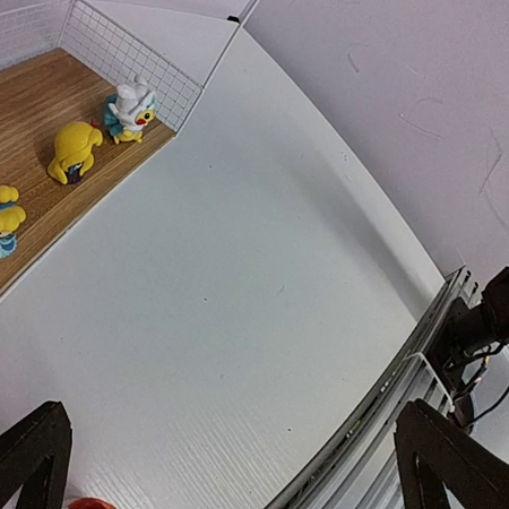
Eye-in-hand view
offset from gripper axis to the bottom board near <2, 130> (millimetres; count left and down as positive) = 212, -43
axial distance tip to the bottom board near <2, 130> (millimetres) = 249
